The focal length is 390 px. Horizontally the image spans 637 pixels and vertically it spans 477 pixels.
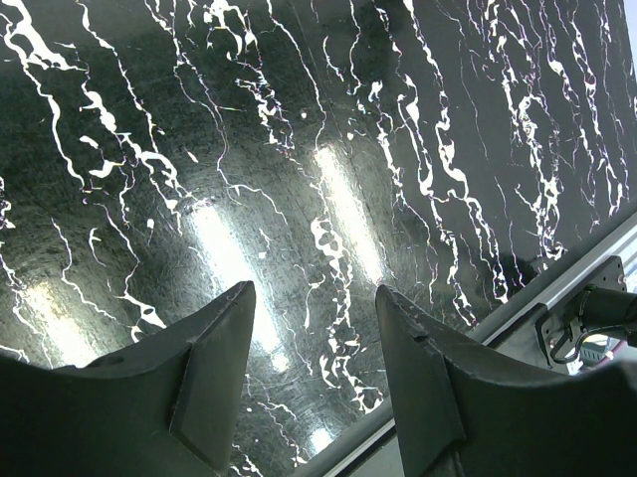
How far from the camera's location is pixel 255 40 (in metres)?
0.312

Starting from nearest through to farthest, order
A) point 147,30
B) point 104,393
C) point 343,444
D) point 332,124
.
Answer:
point 104,393 < point 147,30 < point 332,124 < point 343,444

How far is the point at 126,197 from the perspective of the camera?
0.911 feet

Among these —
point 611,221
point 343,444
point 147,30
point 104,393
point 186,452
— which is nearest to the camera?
point 104,393

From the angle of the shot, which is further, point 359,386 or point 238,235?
point 359,386

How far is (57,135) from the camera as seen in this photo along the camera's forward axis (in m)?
0.256

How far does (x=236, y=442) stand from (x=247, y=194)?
21.1 centimetres

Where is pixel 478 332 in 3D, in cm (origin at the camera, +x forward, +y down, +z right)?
(45.4, 10.6, 18.6)

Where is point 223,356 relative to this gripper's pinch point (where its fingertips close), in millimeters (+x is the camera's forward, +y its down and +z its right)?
(-45, 11, -24)

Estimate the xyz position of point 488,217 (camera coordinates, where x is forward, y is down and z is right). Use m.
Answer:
(0.448, -0.029, 0.195)

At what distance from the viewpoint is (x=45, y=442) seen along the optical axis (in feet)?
0.141

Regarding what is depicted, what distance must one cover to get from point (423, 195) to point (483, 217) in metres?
0.093

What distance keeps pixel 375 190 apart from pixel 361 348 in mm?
155

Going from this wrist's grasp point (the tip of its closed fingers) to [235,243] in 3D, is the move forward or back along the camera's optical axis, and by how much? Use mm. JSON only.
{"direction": "forward", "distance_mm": 166}

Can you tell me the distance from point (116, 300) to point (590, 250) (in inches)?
23.63

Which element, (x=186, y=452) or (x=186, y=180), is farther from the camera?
(x=186, y=180)

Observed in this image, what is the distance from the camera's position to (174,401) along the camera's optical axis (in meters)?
0.071

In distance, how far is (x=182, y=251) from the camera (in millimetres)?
297

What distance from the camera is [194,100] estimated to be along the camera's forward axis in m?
0.294

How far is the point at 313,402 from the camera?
35.8cm

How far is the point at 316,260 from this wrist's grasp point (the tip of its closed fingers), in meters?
0.201

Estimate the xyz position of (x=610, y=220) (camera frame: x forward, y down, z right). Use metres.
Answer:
(0.567, -0.033, 0.429)

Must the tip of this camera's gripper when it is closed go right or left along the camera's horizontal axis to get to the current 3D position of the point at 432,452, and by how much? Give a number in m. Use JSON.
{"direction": "right", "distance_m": 0.025}

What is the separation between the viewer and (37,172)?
25.3 centimetres

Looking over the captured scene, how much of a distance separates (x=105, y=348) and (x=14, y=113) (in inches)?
6.58

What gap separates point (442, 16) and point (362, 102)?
14.1cm

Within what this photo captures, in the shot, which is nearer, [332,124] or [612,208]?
[332,124]
